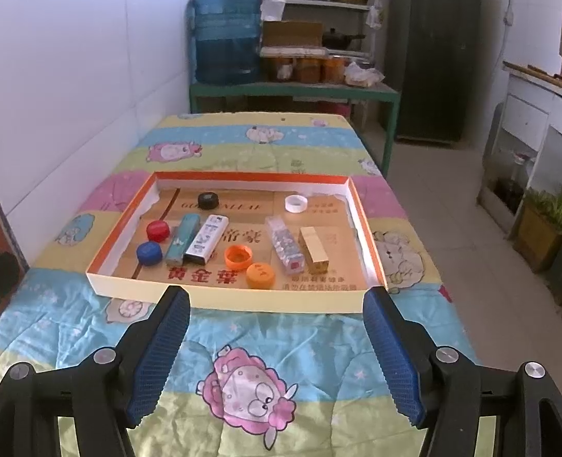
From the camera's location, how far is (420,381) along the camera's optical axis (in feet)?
0.225

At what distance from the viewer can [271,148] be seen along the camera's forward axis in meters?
0.616

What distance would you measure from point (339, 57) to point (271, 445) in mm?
1260

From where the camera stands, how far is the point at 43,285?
0.297m

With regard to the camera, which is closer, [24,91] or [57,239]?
[24,91]

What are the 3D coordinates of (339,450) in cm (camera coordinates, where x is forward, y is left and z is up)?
(19.2, -4.3, -16.4)

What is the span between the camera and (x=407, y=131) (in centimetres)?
207.9

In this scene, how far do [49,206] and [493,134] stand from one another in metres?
1.917

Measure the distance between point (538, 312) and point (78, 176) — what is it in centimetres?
141.7

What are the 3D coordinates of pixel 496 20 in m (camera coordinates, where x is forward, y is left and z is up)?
(1.521, -1.549, 1.439)

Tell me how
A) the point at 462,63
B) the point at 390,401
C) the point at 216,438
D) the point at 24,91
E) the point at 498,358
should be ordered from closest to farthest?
1. the point at 216,438
2. the point at 390,401
3. the point at 24,91
4. the point at 498,358
5. the point at 462,63

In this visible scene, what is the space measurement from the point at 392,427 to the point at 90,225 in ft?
1.422

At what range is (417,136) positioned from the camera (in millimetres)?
2112

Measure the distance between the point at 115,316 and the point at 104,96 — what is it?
0.425 metres

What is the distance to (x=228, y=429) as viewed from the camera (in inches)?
8.02

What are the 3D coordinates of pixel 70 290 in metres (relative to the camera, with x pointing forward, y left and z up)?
(0.296, 0.235, -0.074)

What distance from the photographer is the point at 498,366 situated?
29.22 inches

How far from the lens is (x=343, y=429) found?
20.6cm

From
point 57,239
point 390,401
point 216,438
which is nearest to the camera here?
point 216,438

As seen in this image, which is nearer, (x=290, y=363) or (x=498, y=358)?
(x=290, y=363)

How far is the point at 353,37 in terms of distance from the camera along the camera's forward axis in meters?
1.880

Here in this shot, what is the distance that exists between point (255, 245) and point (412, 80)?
2020mm
